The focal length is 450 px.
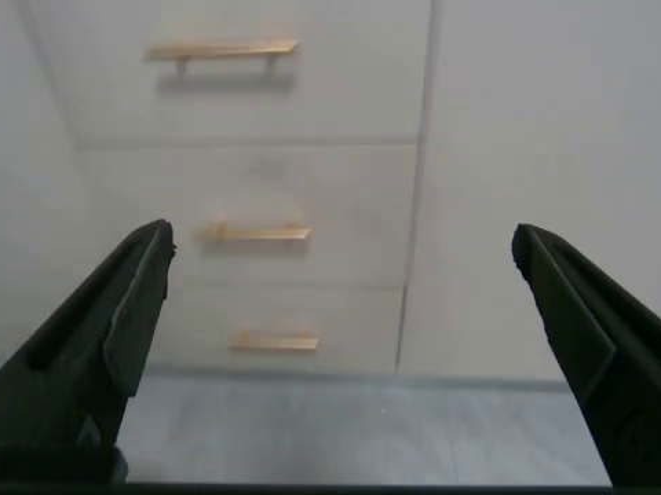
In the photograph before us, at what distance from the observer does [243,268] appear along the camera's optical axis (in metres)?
0.647

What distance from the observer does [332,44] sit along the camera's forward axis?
43.9 cm

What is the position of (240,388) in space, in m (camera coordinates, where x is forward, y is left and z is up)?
(0.862, 0.174, -0.273)

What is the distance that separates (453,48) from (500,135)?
11.3cm

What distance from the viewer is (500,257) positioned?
24.22 inches

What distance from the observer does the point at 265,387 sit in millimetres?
863

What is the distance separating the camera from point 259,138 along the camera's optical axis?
508 millimetres

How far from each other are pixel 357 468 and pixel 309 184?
488 mm

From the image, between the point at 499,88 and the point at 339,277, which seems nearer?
the point at 499,88

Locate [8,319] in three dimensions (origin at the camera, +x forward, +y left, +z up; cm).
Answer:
(77.1, 57.1, -12.9)

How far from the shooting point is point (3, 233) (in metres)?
0.627

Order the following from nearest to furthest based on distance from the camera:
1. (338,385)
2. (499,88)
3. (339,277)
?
1. (499,88)
2. (339,277)
3. (338,385)

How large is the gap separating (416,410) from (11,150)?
74.5 centimetres

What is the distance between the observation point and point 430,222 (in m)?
0.579

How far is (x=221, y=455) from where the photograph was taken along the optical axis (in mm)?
760

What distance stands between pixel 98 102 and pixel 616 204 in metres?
0.615

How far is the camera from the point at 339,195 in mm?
556

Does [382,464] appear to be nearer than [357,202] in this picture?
No

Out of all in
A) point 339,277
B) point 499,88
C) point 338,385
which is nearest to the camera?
point 499,88

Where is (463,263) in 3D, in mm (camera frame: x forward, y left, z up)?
(625, -183, -22)

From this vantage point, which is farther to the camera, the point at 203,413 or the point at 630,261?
the point at 203,413

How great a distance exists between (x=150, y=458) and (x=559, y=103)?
2.638ft

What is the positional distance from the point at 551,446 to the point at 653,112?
56.0cm
